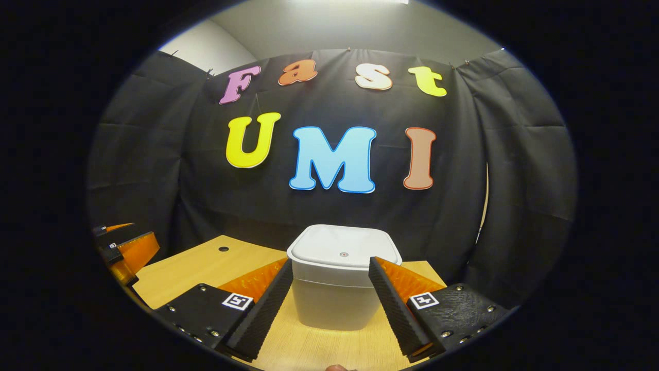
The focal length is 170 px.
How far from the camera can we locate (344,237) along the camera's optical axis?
34.0 cm

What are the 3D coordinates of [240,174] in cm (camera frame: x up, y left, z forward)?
(9.1, 43.9, 70.6)

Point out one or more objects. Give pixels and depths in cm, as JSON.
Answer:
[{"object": "little square black-and-white marker tag", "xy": [237, 301], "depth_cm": 5.8}]

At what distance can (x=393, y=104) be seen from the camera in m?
0.598

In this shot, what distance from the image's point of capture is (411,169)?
621 millimetres

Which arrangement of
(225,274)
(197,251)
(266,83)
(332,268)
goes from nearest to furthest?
(332,268)
(225,274)
(197,251)
(266,83)

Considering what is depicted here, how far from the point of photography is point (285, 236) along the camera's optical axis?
71.7cm

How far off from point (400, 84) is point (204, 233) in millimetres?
1403

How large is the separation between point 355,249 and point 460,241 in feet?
2.293

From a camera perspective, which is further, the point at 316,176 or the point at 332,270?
the point at 316,176

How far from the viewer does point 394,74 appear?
0.585m

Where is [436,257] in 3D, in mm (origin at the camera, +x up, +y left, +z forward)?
(-382, -533, 640)

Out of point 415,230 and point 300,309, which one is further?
point 415,230

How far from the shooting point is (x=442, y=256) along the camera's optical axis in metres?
0.629

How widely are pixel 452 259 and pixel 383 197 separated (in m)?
0.566

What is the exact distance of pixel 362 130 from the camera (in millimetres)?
605

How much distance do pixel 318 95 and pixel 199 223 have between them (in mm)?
1020

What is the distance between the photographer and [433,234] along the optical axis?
0.650 meters
